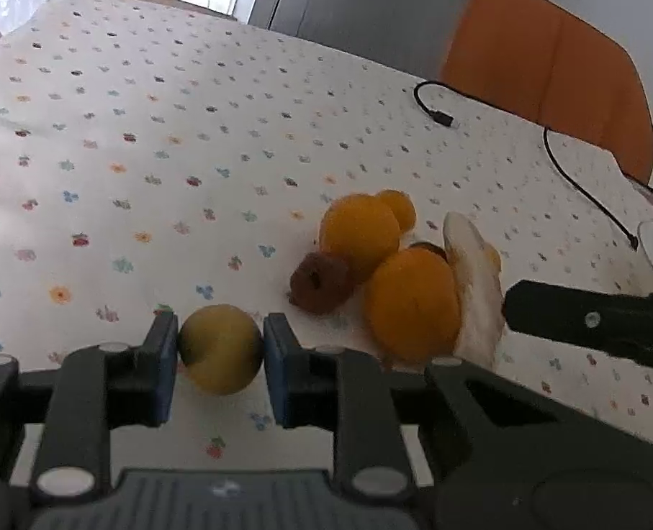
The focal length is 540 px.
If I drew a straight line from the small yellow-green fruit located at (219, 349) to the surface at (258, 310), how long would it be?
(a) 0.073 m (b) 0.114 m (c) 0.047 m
a
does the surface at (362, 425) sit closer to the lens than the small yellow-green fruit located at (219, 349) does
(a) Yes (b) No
a
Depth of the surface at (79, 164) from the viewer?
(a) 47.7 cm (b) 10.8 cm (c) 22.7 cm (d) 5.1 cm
c
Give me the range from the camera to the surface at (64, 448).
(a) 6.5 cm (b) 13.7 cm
a
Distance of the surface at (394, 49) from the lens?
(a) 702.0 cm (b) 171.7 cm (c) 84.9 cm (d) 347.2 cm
b
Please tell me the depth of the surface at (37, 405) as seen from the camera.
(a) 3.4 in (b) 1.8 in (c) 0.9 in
a
